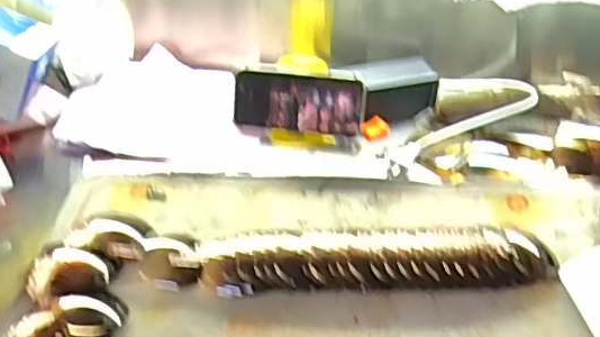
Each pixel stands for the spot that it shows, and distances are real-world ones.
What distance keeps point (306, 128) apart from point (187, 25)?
1.063 ft

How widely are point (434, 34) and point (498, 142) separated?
177 mm

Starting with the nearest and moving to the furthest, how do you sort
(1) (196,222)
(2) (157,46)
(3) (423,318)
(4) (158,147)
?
(3) (423,318), (1) (196,222), (4) (158,147), (2) (157,46)

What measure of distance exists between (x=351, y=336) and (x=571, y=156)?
0.347 m

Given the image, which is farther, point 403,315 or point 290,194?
point 290,194

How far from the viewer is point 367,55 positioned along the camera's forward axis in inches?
34.88

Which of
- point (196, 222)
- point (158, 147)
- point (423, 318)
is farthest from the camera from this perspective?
point (158, 147)

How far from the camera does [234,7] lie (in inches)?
39.94

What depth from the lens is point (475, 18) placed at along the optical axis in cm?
79.6

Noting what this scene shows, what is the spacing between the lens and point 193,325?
52.8 cm

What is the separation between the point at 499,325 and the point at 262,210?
0.253 m

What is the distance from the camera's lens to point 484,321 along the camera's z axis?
528 mm

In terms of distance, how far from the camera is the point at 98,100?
31.14 inches

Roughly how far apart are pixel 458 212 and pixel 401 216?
2.29 inches

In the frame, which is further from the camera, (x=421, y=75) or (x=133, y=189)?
(x=421, y=75)

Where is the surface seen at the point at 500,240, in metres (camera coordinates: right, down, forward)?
(0.181, 0.065, 0.571)

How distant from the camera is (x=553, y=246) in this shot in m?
0.602

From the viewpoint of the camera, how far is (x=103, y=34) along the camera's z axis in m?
0.873

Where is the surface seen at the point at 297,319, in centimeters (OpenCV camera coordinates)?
(-0.2, 12.7, 53.2)

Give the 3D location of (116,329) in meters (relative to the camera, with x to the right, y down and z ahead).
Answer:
(-0.153, 0.134, 0.529)

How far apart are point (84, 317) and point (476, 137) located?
467mm

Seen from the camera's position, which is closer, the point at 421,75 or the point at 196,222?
the point at 196,222

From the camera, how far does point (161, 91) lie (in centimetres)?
81.1
